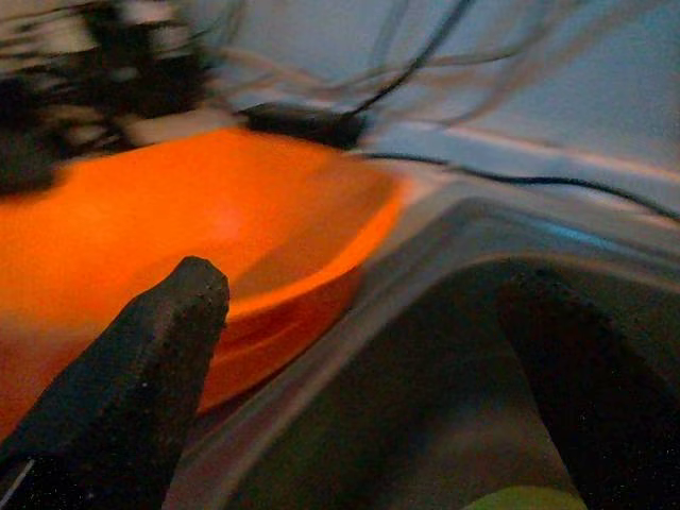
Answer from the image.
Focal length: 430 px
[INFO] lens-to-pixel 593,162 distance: 353 millimeters
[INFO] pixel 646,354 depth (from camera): 65 millimeters
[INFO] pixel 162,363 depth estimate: 65 millimeters
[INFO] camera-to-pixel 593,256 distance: 283 millimeters
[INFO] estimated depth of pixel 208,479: 142 millimeters
